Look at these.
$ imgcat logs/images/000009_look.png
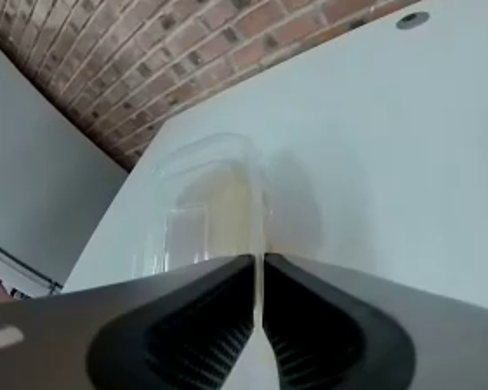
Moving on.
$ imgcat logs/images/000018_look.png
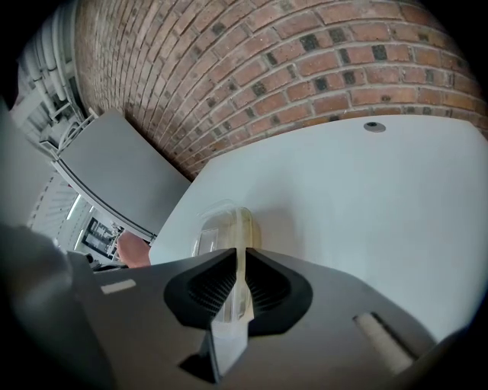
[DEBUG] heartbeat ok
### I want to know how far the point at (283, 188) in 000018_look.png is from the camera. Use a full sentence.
The range from the camera to the point at (283, 188) in 000018_look.png is 23.4 centimeters.

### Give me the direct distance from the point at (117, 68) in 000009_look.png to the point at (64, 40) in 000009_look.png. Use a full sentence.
Taking depth into account, the point at (117, 68) in 000009_look.png and the point at (64, 40) in 000009_look.png are 20.7 centimeters apart.

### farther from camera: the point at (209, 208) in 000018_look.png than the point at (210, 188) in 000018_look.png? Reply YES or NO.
NO

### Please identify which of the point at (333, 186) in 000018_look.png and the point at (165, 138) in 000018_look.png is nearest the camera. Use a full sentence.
Looking at the point at (333, 186) in 000018_look.png and the point at (165, 138) in 000018_look.png, what sits nearer the lens is the point at (333, 186) in 000018_look.png.

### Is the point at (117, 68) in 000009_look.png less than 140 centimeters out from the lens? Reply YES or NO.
YES

